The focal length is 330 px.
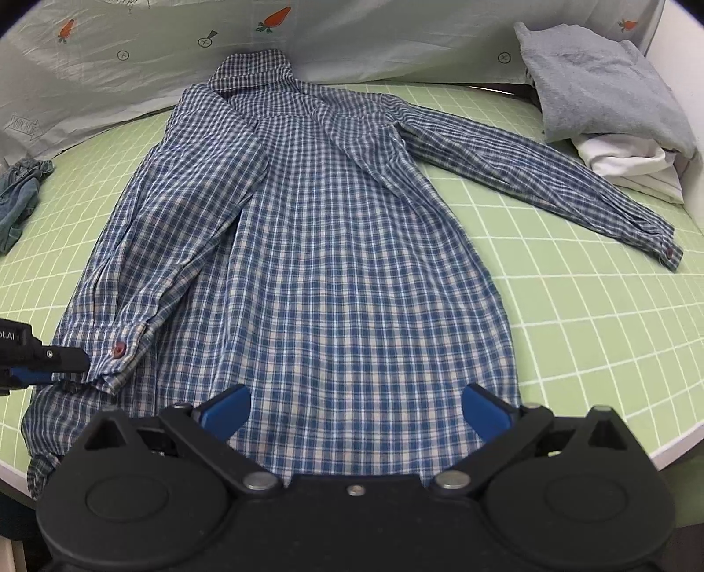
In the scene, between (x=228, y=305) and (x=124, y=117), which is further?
(x=124, y=117)

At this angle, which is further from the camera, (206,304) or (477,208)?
(477,208)

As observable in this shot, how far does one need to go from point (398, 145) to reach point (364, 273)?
14.9 cm

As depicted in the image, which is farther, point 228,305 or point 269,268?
point 269,268

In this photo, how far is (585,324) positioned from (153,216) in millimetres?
378

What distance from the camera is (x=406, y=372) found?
8.11 inches

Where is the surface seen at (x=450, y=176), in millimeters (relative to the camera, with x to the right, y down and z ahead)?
(101, -142, 336)

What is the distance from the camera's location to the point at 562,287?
0.253 meters

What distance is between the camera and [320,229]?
28.0cm

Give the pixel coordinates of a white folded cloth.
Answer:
[629, 162]

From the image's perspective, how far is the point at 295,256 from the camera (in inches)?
10.30

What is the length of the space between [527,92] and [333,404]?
697 millimetres

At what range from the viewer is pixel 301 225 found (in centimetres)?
28.5

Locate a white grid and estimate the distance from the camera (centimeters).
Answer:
(572, 317), 23.6 centimeters

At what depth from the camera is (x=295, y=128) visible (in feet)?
1.257

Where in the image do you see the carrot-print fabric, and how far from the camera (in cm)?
[396,34], 42.8 cm

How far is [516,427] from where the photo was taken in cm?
7.4

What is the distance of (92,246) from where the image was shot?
11.09 inches

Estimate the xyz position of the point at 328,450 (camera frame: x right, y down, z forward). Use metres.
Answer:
(-0.018, 0.084, 0.174)

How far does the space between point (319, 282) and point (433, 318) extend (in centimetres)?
8.9
